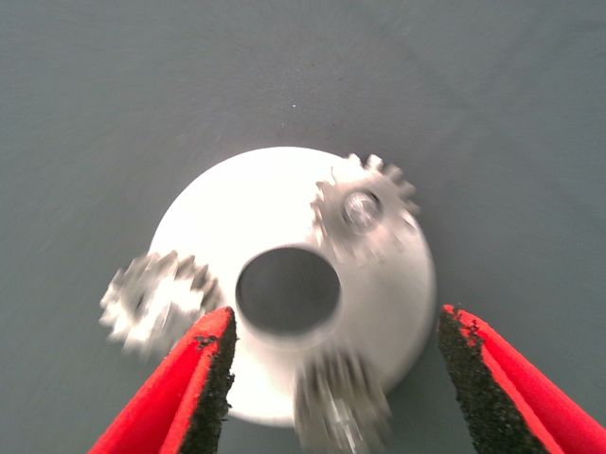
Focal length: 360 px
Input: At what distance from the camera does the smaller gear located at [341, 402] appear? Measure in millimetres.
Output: 145
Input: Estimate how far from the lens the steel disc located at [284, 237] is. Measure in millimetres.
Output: 161
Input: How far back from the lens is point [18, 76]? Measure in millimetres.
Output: 153
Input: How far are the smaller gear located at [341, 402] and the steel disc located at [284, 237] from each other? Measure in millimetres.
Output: 71
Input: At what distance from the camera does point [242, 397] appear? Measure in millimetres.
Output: 173
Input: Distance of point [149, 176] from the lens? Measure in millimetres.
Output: 160
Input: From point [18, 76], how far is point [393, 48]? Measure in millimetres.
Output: 159
